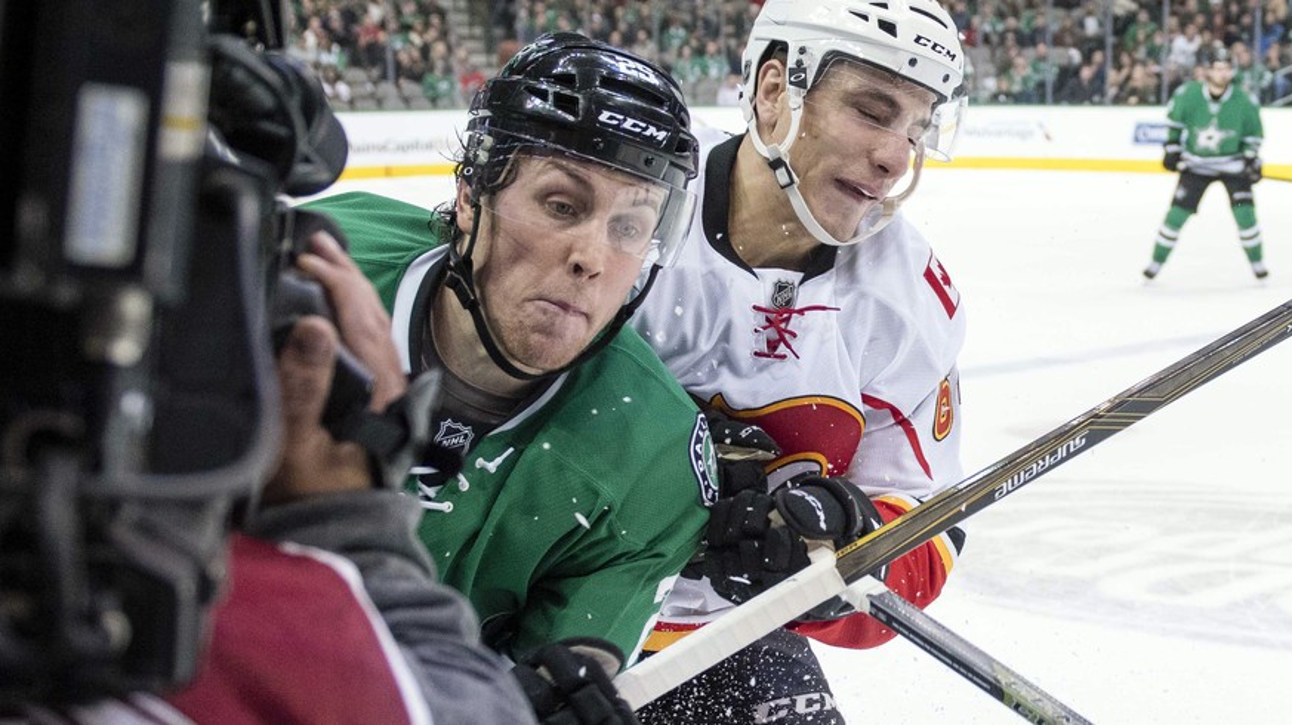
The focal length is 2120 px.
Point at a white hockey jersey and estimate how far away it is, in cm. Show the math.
Position in the image: (819, 376)
Edge pixels: (721, 141), (916, 602)
Apparent size = sqrt((916 - 721)^2 + (602 - 141)^2) = 501 px
Actual size ≈ 53.4 cm
Depth = focal length * actual size / apparent size = 2120 * 53.4 / 501 = 226.0 cm
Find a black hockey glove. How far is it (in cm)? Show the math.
Position in the image: (783, 540)
Edge pixels: (705, 564), (872, 503)
Apparent size = sqrt((872 - 705)^2 + (564 - 503)^2) = 178 px
Actual size ≈ 16.9 cm
Depth = focal length * actual size / apparent size = 2120 * 16.9 / 178 = 201.3 cm
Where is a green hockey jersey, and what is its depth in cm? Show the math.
Position in the image: (549, 469)
Edge pixels: (367, 194), (651, 625)
Apparent size = sqrt((651 - 367)^2 + (625 - 194)^2) = 516 px
Actual size ≈ 45.8 cm
Depth = focal length * actual size / apparent size = 2120 * 45.8 / 516 = 188.2 cm
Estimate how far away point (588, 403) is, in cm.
186.4
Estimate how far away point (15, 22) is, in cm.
106.4
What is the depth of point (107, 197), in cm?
106.9
